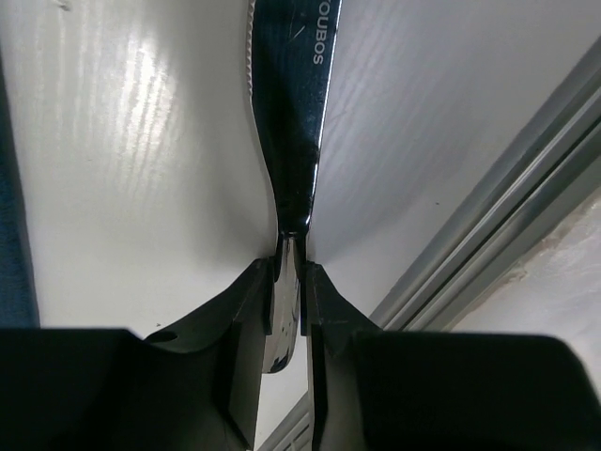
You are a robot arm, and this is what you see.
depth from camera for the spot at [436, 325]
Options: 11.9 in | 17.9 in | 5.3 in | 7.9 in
7.9 in
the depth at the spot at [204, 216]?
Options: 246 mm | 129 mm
129 mm
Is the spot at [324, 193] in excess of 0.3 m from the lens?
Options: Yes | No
No
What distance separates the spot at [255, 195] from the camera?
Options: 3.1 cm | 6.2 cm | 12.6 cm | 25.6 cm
12.6 cm
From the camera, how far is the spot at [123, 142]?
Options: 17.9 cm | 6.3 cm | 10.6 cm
10.6 cm
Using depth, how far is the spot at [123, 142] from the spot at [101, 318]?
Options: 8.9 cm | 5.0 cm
8.9 cm
